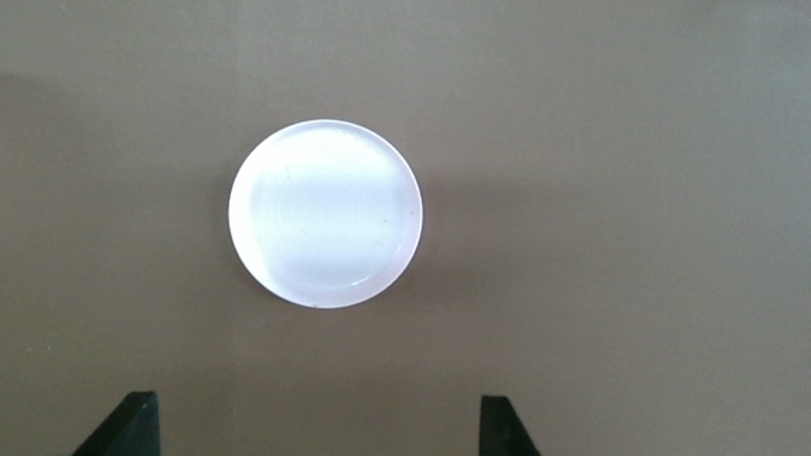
In this image, is the pink plate narrower than 3.3 inches?

no

What's the camera depth reading for the pink plate? In inches, please.

21.3

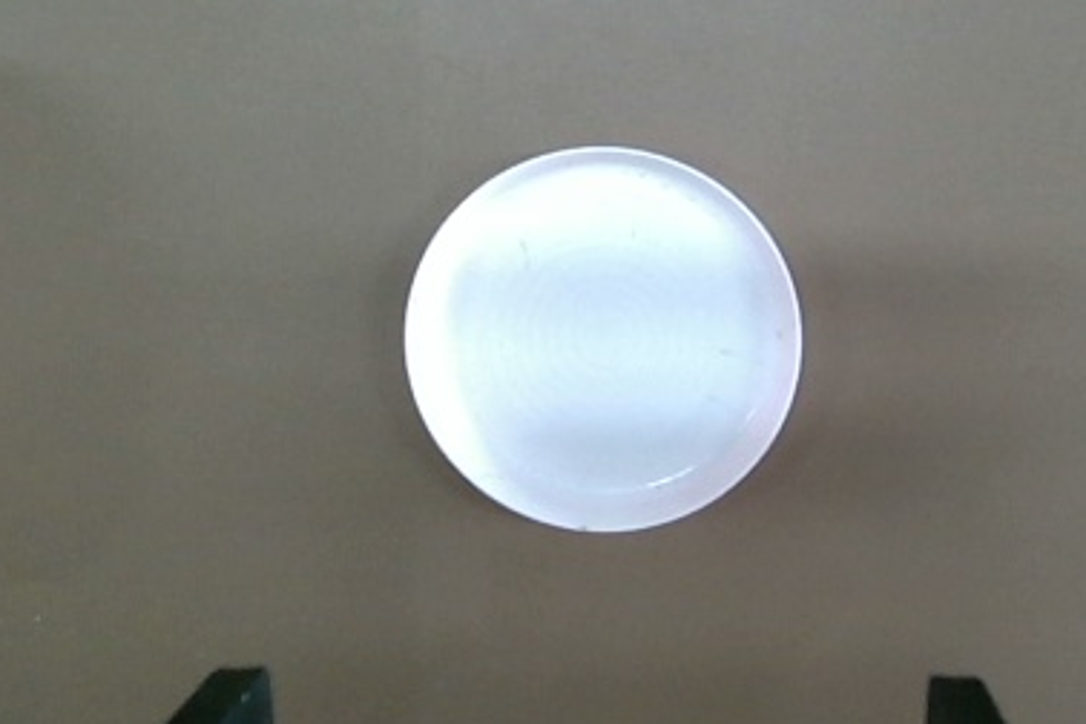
What's the camera depth reading for the pink plate? In inches, please.

21.2

